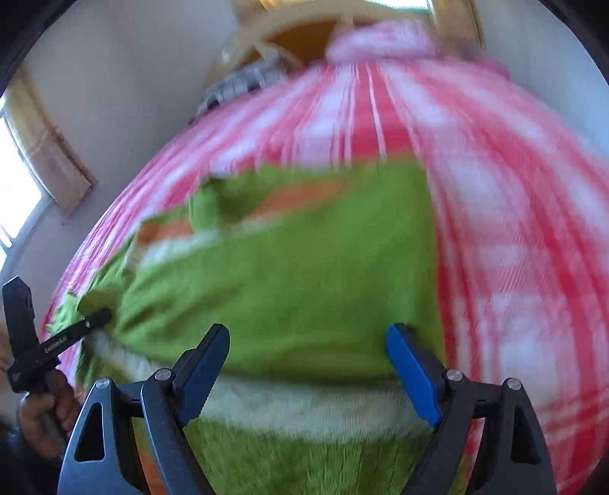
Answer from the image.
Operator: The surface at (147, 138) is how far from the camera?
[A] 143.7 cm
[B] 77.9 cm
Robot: [A]
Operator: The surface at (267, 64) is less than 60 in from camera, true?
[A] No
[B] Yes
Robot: [B]
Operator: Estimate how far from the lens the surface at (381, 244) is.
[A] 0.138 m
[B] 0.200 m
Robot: [A]
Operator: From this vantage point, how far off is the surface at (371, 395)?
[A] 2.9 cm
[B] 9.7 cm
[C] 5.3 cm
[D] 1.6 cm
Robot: [B]
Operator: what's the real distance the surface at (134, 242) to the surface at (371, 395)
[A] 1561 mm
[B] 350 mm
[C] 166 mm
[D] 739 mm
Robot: [B]
